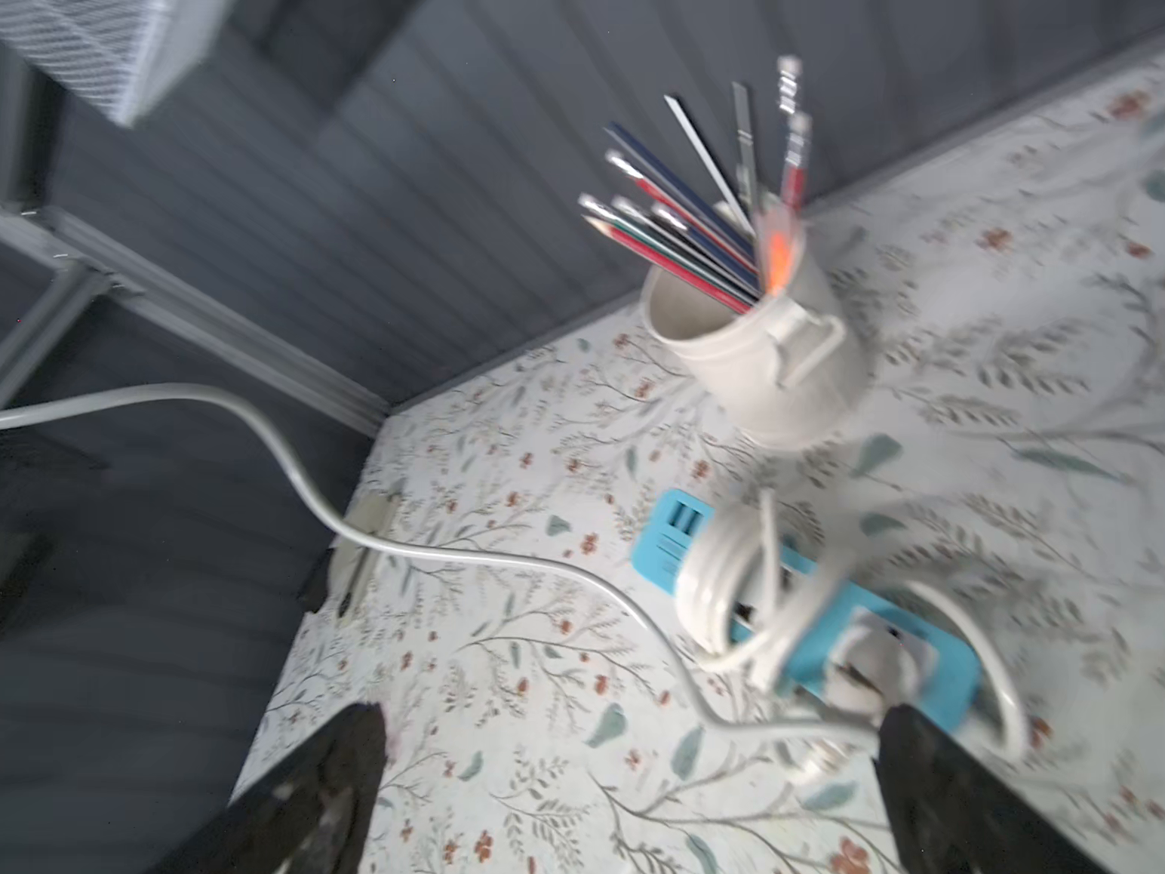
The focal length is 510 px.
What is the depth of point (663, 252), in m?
0.29
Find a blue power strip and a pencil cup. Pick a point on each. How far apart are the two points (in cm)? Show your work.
Blue power strip: pixel (679, 514), depth ≈ 27.7 cm
Pencil cup: pixel (779, 363), depth ≈ 25.4 cm
Gap across the image ≈ 8.8 cm
Depth gap = 27.7 - 25.4 = 2.3 cm
Total distance = sqrt(gap across the image^2 + depth gap^2) = sqrt(8.8^2 + 2.3^2) = 9.1 cm
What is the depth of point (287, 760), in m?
0.08
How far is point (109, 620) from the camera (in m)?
0.59
